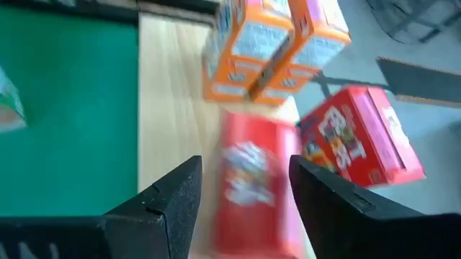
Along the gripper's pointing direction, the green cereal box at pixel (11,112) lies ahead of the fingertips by 10.1cm.
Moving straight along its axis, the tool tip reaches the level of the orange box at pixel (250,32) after 9.8cm.
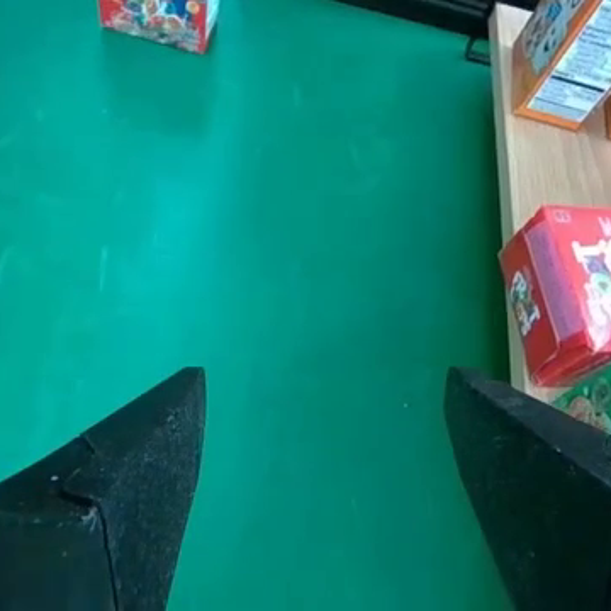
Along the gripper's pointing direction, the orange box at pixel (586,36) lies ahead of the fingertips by 22.2cm.
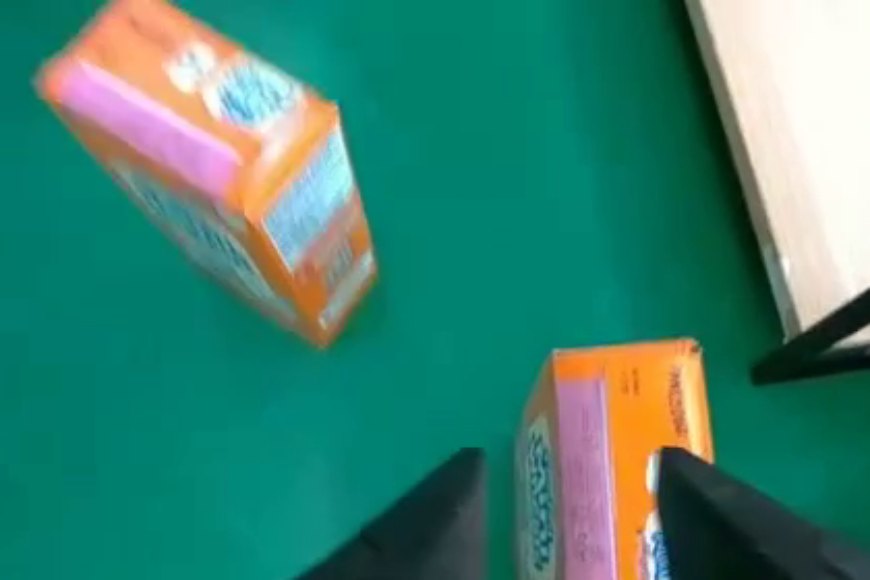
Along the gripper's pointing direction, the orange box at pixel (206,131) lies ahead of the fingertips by 9.1cm.
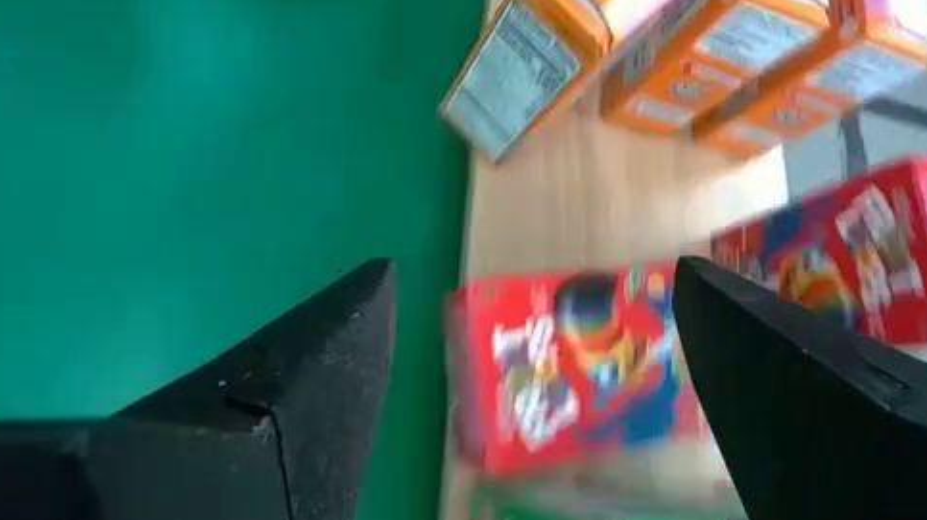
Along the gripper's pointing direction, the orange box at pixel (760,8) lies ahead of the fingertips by 16.0cm.
